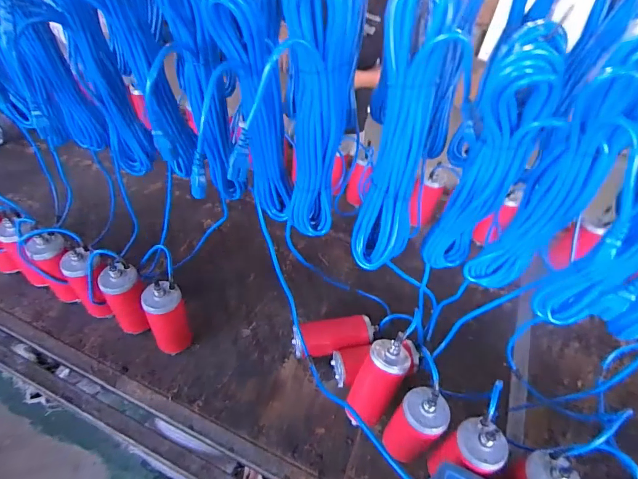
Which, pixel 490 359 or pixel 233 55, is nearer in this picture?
pixel 233 55

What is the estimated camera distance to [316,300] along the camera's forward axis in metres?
0.924

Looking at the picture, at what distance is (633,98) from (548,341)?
2.401ft

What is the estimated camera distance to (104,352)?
2.564 ft

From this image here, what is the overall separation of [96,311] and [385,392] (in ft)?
2.107

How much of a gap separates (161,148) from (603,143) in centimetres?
63.0

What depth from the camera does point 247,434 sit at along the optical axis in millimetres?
684

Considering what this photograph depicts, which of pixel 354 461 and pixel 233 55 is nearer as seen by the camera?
pixel 233 55

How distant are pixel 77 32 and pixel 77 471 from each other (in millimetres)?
1467

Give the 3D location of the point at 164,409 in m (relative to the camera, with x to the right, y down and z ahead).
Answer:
(-0.317, 0.347, 0.724)

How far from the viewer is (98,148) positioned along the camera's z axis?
0.746 metres

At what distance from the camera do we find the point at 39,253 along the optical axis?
2.526ft

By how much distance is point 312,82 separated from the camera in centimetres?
44.6

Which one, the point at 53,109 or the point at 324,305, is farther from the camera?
the point at 324,305

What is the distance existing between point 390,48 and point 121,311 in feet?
2.401

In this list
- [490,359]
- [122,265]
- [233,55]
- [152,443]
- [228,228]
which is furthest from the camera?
[228,228]

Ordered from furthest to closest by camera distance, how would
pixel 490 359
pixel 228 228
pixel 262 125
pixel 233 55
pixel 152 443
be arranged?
pixel 228 228
pixel 490 359
pixel 152 443
pixel 262 125
pixel 233 55

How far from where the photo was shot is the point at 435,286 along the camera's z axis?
873 mm

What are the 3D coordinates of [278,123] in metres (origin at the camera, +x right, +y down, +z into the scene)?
(-0.059, -0.162, 0.539)

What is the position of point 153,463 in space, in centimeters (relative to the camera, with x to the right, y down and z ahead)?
(-60.8, 82.5, 128.5)

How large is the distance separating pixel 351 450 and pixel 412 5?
702 millimetres

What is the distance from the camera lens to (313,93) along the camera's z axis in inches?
17.88

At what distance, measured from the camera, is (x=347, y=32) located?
42.2 centimetres
